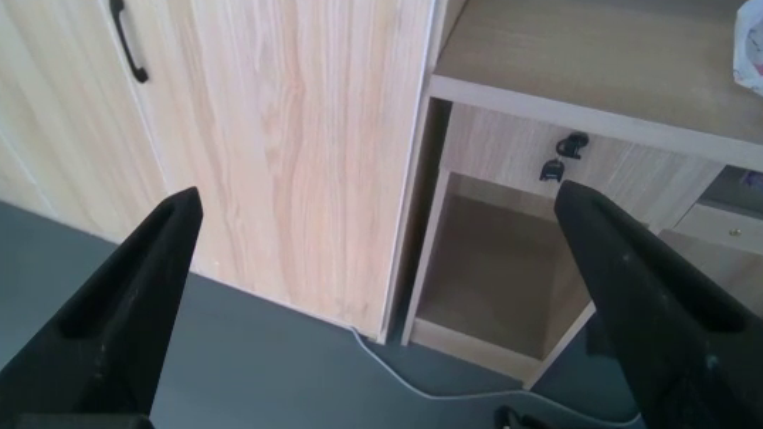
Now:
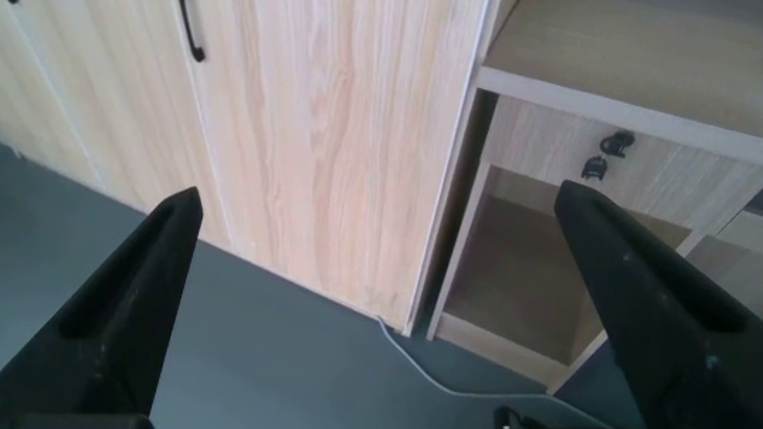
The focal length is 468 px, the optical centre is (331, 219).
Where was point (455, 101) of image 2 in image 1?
[410, 111]
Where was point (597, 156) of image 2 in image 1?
[554, 159]
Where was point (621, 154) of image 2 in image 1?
[577, 155]
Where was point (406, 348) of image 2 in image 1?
[381, 356]
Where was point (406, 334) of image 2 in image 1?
[380, 342]
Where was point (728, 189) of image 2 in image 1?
[681, 184]
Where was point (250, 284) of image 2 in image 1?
[218, 304]
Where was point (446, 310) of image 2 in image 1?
[418, 315]
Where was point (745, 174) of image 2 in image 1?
[696, 168]
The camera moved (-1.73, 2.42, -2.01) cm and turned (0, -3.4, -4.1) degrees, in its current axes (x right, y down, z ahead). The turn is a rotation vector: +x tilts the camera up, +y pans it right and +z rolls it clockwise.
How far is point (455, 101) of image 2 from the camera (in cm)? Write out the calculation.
Same point in image 1: (410, 111)
Lens distortion: small
With the camera's turn undone = (410, 111) rotated by (0, 3.4, 4.1) degrees = (447, 117)
Disparity in y = 117 - 101 = 16 px
Pixels from centre = 117 - 219 = -102 px
Depth = (focal length * move down - pixels from centre * move ahead) / disparity = (468 * 2.42 - (-102) * (-2.01)) / 16 = (1132.56 - 205.02) / 16 = 927.54 / 16 = 58.0 cm
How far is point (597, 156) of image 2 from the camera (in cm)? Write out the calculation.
Same point in image 1: (554, 159)
Lens distortion: small
With the camera's turn undone = (554, 159) rotated by (0, 3.4, 4.1) degrees = (593, 175)
Disparity in y = 175 - 156 = 19 px
Pixels from centre = 175 - 219 = -44 px
Depth = (focal length * move down - pixels from centre * move ahead) / disparity = (468 * 2.42 - (-44) * (-2.01)) / 19 = (1132.56 - 88.44) / 19 = 1044.12 / 19 = 55.0 cm
